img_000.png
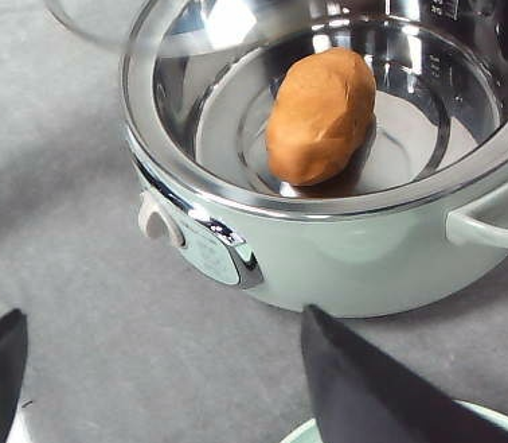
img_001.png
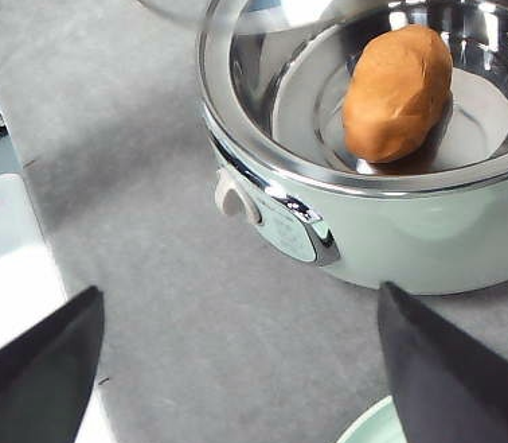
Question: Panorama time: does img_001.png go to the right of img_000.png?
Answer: no

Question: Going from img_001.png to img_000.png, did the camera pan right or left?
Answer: right

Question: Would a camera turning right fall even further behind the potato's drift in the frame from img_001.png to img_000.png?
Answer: yes

